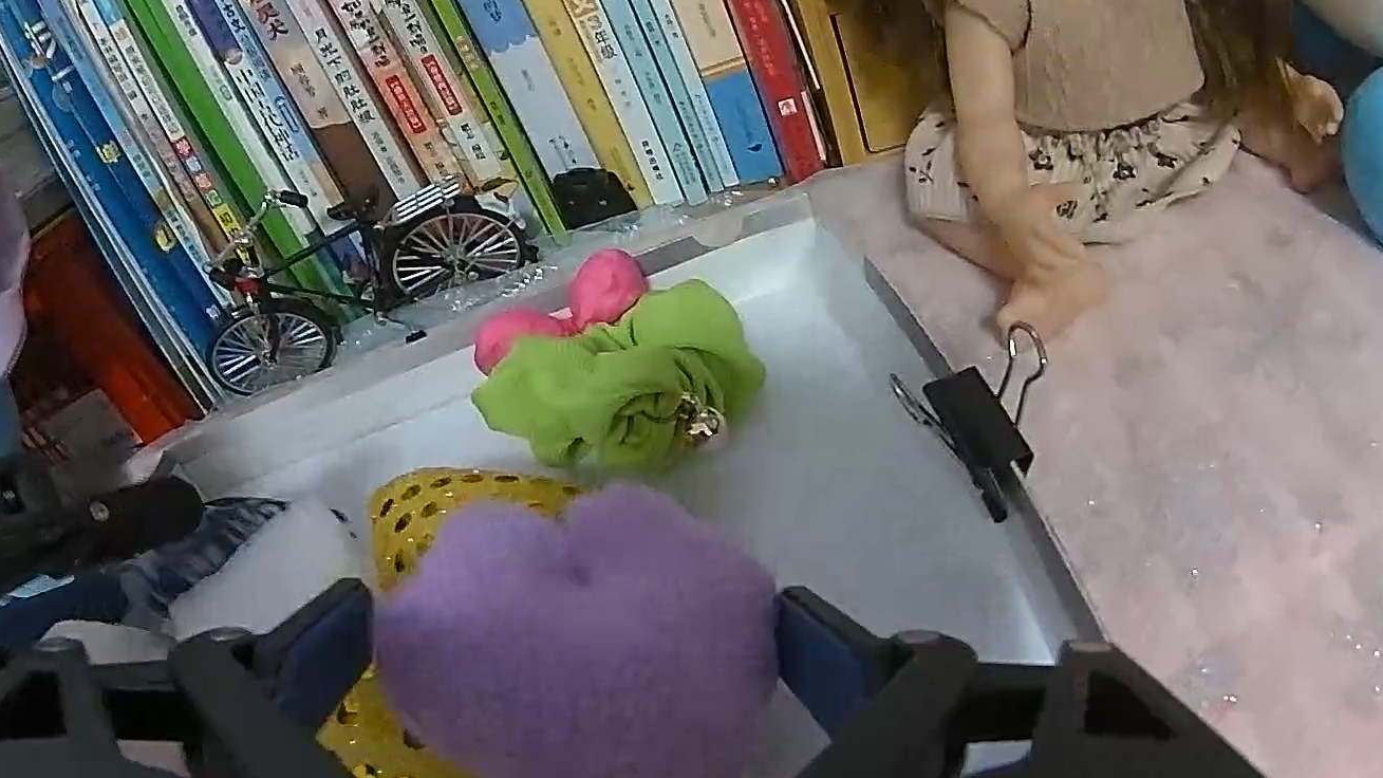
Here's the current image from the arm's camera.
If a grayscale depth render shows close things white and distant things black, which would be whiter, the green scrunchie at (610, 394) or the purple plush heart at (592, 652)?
the purple plush heart
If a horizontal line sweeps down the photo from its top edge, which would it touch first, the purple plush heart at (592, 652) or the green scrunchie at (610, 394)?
the green scrunchie
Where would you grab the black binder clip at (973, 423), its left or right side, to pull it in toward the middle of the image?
left
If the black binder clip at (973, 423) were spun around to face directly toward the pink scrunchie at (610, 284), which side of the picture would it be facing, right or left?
left
